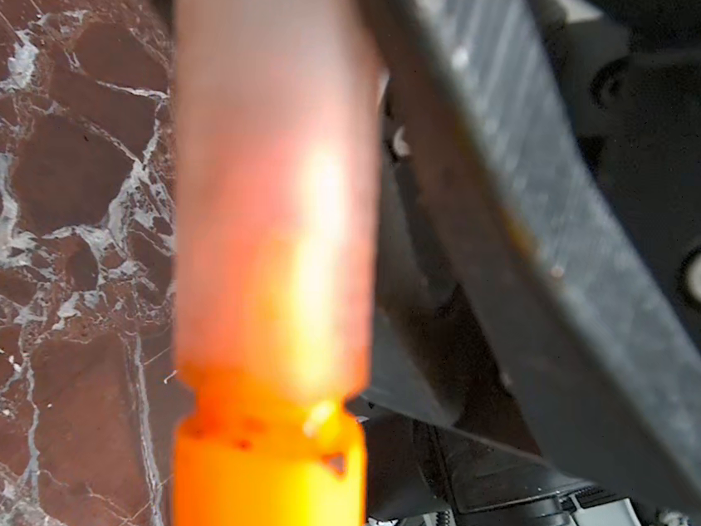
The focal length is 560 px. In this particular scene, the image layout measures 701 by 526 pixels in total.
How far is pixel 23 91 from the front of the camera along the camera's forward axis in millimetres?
287

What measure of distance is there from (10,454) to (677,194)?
0.23 meters

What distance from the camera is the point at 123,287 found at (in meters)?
0.29

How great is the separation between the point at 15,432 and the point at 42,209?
0.354 feet

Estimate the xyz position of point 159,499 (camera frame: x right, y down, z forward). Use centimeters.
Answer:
(-9.3, 10.7, 25.1)

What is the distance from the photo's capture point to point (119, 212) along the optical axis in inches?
12.06

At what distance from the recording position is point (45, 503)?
0.677ft

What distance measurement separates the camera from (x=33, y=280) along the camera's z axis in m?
0.24

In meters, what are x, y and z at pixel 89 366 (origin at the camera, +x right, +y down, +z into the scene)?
(-0.126, 0.046, 0.250)

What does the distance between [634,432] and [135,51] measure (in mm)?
390

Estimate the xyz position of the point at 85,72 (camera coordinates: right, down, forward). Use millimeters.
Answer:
(-160, -106, 330)

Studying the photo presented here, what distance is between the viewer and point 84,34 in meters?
0.34

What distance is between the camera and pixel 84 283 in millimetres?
267

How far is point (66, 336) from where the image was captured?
0.25 m

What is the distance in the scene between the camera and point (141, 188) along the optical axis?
1.076ft

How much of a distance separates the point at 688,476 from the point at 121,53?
0.38 meters
